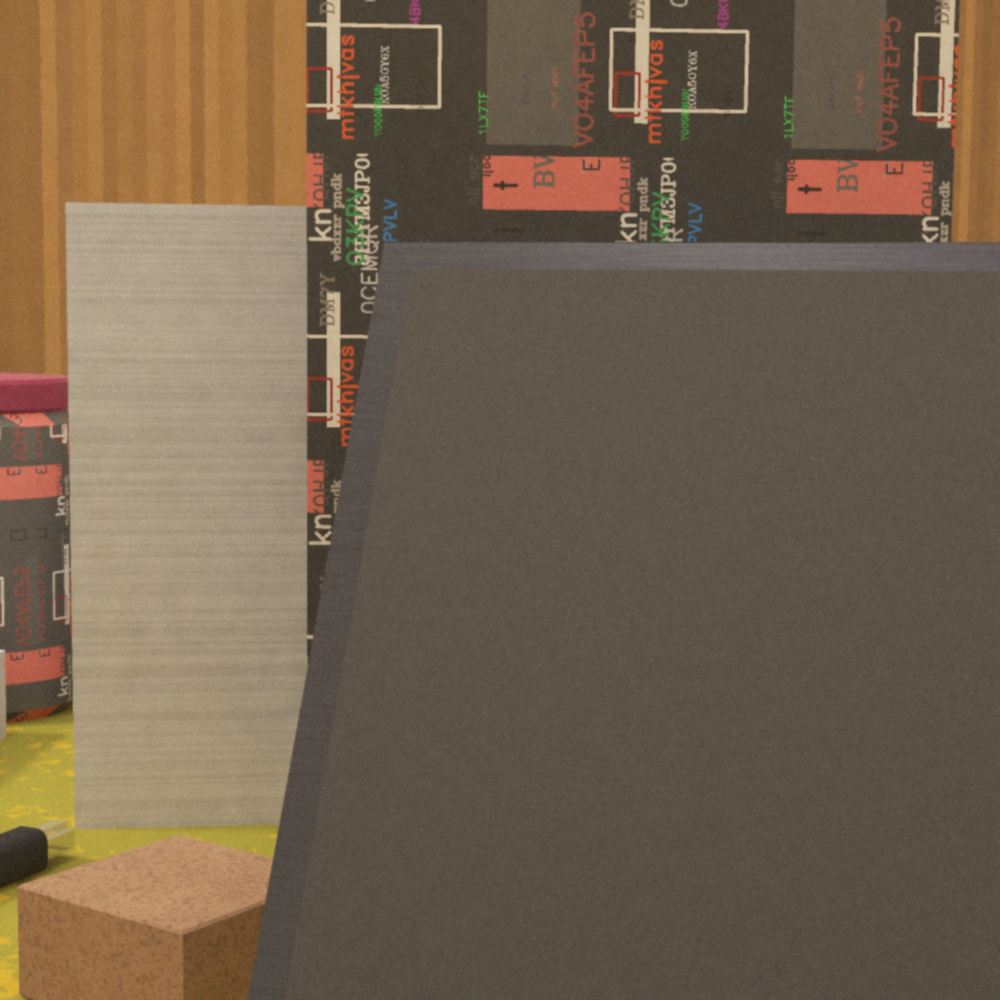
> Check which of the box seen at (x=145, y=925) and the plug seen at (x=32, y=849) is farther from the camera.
The plug is further.
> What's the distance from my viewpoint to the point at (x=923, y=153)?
I'd say 22.8 inches.
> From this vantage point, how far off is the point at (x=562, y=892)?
The camera is 16.2 inches from the point at (x=562, y=892).
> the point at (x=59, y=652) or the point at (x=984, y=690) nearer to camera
That would be the point at (x=984, y=690).
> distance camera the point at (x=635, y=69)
About 22.5 inches from the camera.
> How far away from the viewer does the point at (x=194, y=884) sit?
It's roughly 19.7 inches from the lens.
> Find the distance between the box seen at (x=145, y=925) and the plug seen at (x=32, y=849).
I get 5.7 inches.
